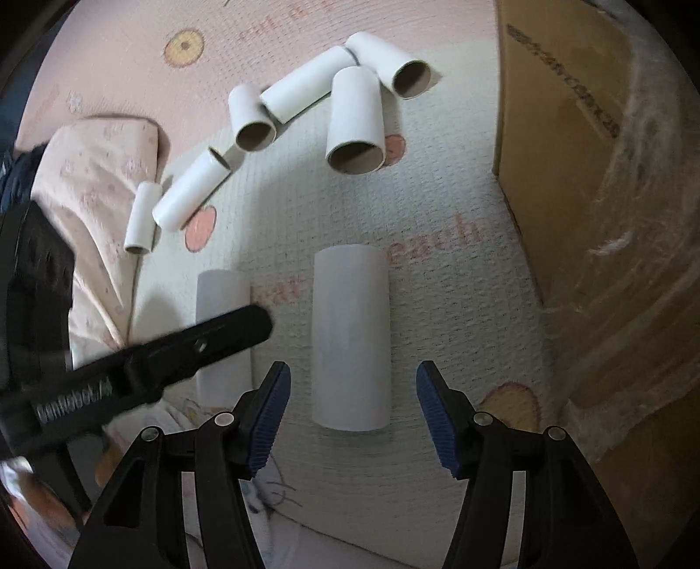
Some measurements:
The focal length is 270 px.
[request] distance from camera to the tube near (x=351, y=336) (cm)? Answer in JSON.
[reply] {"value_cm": 13.4}
[request] how far away is the point at (x=559, y=283) from the camera in this shot
I need it in cm. Answer in JSON.
[reply] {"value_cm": 9.1}
[request] Is the mat near (x=437, y=168) less than 8 cm from the camera? Answer in JSON.
[reply] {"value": false}
[request] Work out whether the point at (x=451, y=312) or the point at (x=124, y=343) is the more distant one. Answer in JSON.
[reply] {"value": "point at (x=124, y=343)"}
